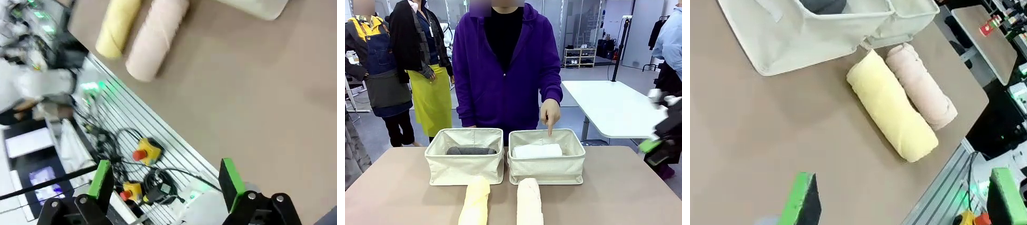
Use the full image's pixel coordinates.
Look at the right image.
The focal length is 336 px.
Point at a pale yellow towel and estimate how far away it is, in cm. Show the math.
Location: (890, 105)
Edge pixels: (858, 62), (923, 155)
Size in pixels = sqrt((923 - 858)**2 + (155 - 62)**2) = 113 px
Actual size ~ 20.6 cm
Depth = focal length * actual size / size in pixels = 336 * 20.6 / 113 = 61.3 cm
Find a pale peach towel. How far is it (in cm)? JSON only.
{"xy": [921, 84], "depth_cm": 75.4}
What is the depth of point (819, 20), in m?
0.451
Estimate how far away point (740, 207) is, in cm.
34.5
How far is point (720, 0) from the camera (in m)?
0.487
